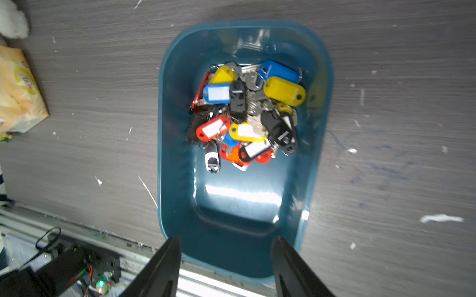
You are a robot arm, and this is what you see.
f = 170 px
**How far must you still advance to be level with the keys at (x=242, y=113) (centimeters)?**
About 13.5 cm.

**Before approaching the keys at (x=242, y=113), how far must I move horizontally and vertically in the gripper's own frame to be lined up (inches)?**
You'd move 0.5 in right and 1.4 in up.

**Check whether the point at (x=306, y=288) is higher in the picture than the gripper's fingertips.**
No.

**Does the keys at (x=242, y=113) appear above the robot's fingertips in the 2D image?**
Yes.

